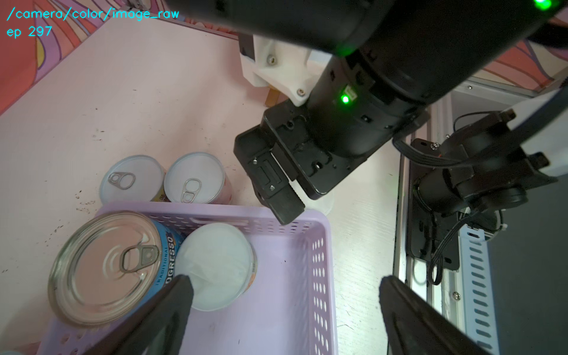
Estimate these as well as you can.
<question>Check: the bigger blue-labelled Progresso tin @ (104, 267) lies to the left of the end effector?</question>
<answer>Yes</answer>
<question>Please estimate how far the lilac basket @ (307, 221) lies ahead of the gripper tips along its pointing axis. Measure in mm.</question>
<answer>Roughly 118 millimetres ahead of the tips.</answer>
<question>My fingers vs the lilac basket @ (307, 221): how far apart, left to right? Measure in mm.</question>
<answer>Close to 27 millimetres right.</answer>
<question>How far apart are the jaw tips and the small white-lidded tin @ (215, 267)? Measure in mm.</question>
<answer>I estimate 122 millimetres.</answer>
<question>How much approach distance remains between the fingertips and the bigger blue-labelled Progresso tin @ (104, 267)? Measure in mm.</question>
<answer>Approximately 55 millimetres.</answer>
